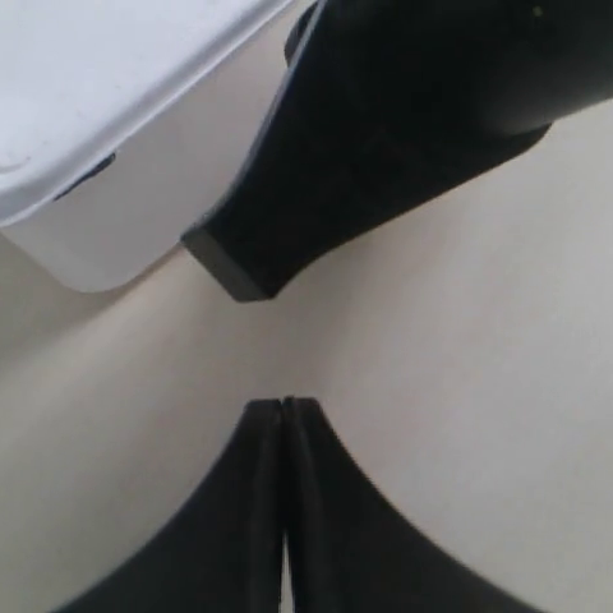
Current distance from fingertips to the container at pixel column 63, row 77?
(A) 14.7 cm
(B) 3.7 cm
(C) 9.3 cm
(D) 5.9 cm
(A) 14.7 cm

